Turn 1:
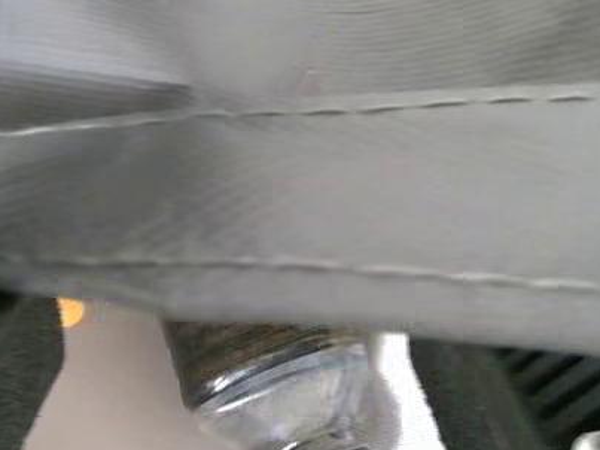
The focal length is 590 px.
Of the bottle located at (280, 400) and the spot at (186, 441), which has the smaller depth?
the bottle located at (280, 400)
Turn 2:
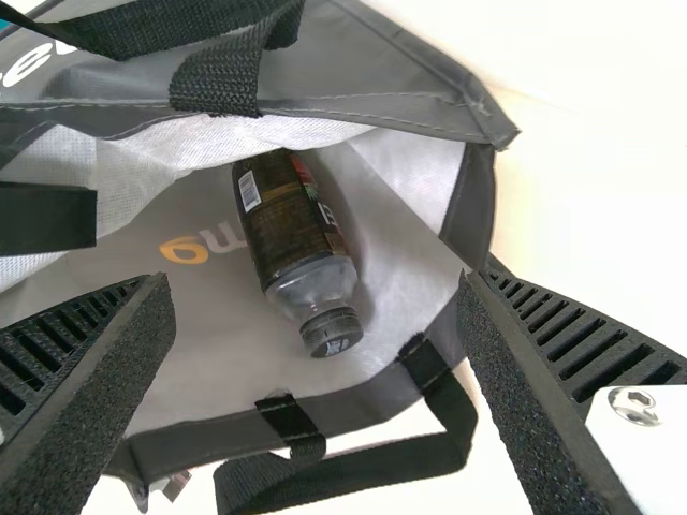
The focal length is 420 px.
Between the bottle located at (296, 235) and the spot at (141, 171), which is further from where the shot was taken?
the bottle located at (296, 235)
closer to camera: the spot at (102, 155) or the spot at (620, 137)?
the spot at (102, 155)
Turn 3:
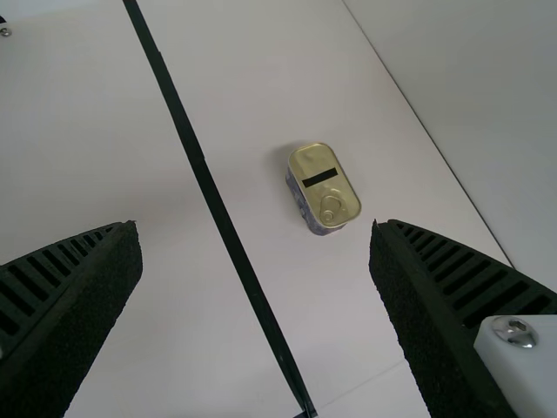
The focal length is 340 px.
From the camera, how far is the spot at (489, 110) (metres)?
roughly 0.382 m
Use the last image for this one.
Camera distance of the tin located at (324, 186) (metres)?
roughly 0.385 m
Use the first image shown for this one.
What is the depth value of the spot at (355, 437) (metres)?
roughly 0.189 m
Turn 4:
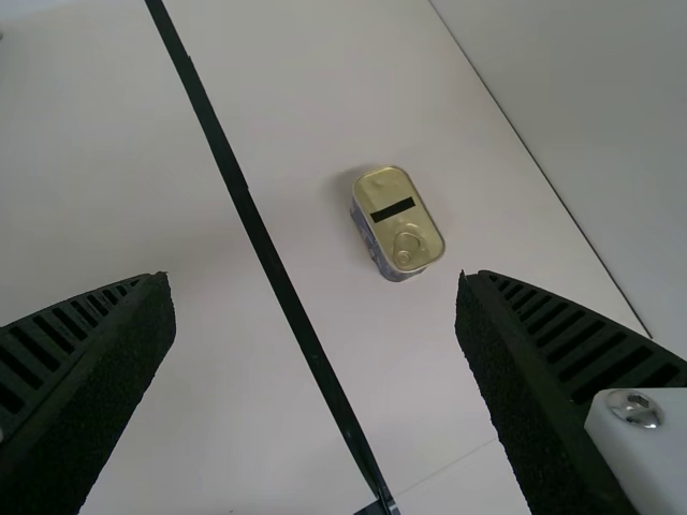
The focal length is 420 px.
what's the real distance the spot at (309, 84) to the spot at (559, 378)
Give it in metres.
roughly 0.454 m
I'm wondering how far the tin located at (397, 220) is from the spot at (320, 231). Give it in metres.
roughly 0.081 m
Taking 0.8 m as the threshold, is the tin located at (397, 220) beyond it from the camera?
no
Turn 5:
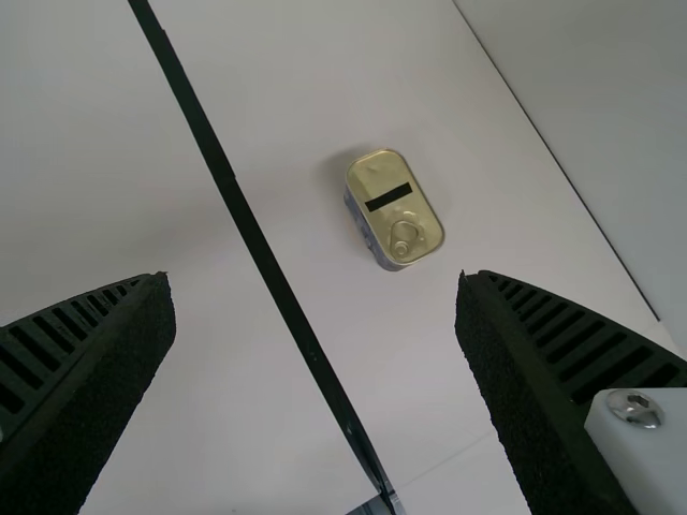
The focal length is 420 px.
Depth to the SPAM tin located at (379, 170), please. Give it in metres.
roughly 0.361 m
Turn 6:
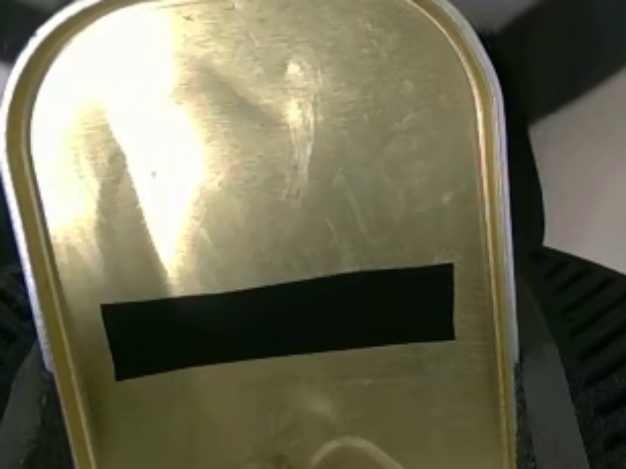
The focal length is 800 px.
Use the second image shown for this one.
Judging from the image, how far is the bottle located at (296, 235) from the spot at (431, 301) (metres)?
roughly 0.101 m
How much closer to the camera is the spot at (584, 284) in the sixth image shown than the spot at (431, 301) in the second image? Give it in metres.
0.182 m
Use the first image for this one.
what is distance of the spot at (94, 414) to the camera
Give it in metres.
roughly 0.231 m
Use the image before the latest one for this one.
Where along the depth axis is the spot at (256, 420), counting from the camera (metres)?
roughly 0.351 m
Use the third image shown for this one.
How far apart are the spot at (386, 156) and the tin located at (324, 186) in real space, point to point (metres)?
roughly 0.129 m
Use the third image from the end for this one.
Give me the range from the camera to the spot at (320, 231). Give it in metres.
roughly 0.416 m
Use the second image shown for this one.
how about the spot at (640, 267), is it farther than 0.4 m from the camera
no
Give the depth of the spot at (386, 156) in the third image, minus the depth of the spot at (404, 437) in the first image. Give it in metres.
0.244 m
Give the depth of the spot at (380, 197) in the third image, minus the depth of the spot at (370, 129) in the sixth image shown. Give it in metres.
0.348 m
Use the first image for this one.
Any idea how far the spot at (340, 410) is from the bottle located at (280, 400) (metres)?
roughly 0.020 m
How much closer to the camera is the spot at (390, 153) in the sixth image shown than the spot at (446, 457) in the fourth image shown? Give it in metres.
0.274 m
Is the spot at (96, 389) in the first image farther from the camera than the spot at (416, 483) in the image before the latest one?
no
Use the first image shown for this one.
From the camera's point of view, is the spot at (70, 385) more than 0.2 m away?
yes
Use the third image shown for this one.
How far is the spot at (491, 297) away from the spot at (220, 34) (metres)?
roughly 0.517 m
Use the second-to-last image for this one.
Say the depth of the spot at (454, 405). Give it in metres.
roughly 0.369 m
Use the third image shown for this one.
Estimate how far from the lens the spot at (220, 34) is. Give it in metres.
roughly 0.494 m
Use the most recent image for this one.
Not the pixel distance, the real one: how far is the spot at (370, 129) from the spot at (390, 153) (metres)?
roughly 0.004 m
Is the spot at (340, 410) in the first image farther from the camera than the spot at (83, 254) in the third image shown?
yes
